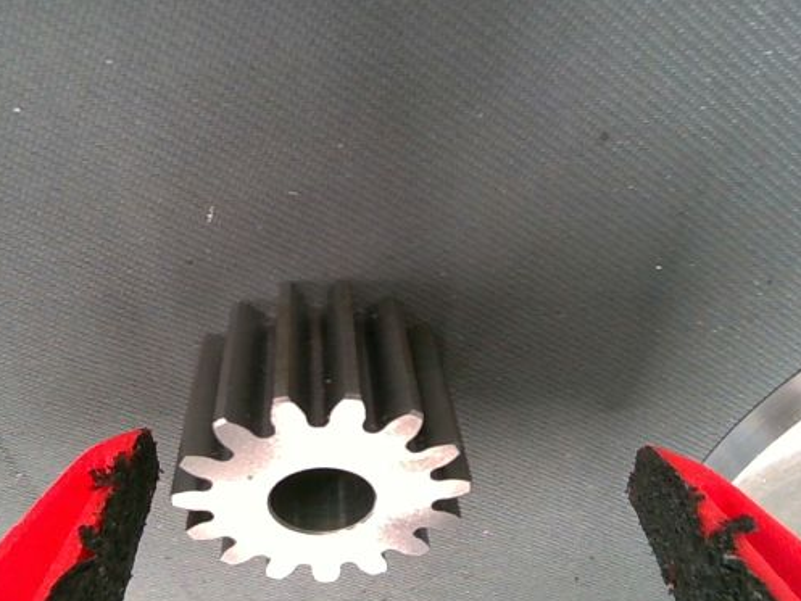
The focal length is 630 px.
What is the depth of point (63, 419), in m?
0.108
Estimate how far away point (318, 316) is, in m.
0.095
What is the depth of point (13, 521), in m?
0.124
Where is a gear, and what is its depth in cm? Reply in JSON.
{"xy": [321, 460], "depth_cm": 7.7}
